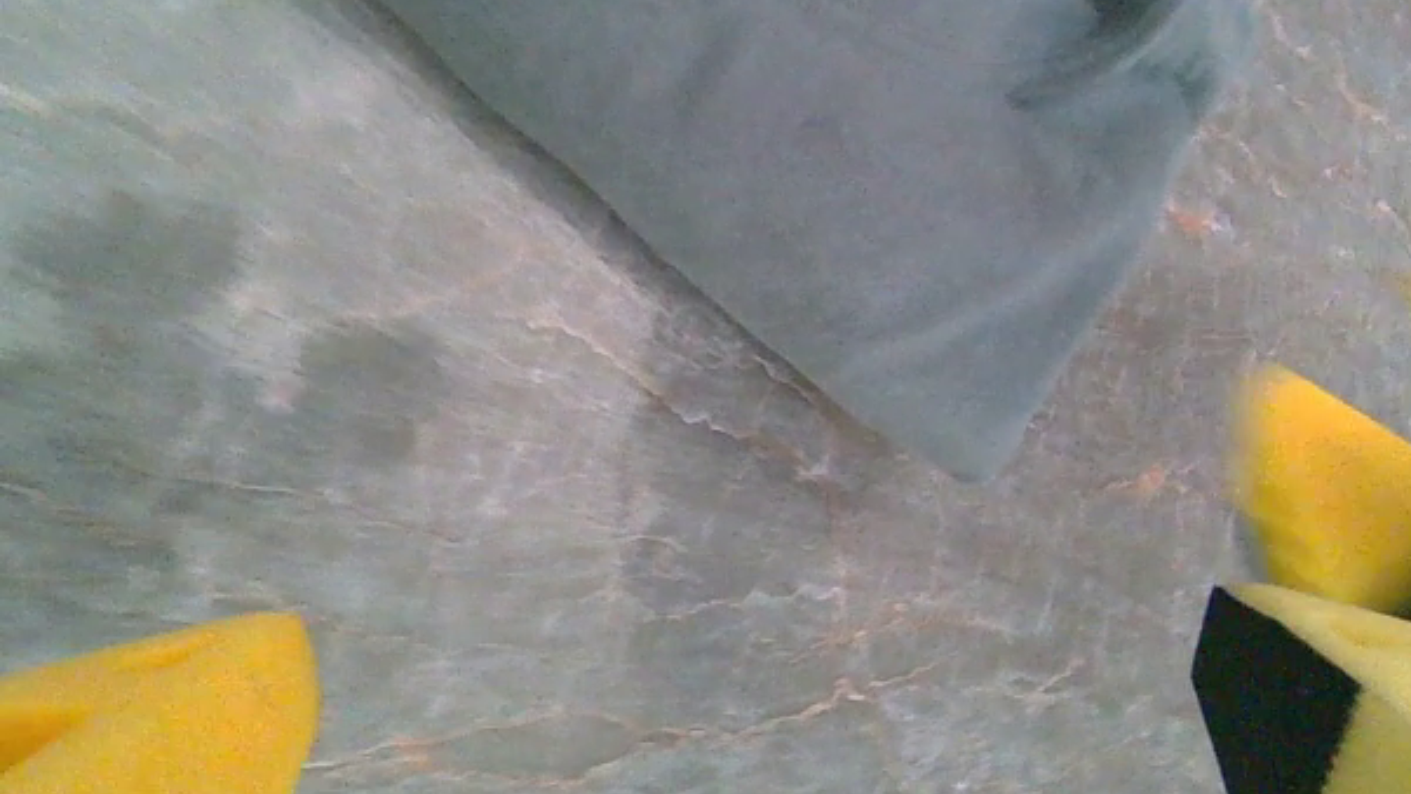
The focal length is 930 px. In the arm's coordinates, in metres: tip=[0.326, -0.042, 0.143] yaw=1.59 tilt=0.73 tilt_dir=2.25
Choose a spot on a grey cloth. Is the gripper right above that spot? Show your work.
Grey cloth: at (853, 43)
Where the gripper would land: (418, 445)
Offset right in the picture ≈ 0.091 m
Offset up in the picture ≈ 0.088 m
Picture right, in the arm's axes = (cos(yaw), sin(yaw)) = (cos(1.59), sin(1.59)) = (-0.019, 1.000)
Picture up, in the arm's axes = (-sin(yaw), cos(yaw)) = (-1.000, -0.019)
Move = offset right · picture right + offset up · picture up = 0.091 · (-0.019, 1.000) + 0.088 · (-1.000, -0.019) = (-0.090, 0.089) m
Goal = tip + move = (0.326, -0.042) + (-0.090, 0.089) = (0.236, 0.047) m
Distance to move = √((-0.090)² + 0.089²) = 0.127 m
Lined up (within 0.02 m)? 0.127 ≥ 0.02, so no
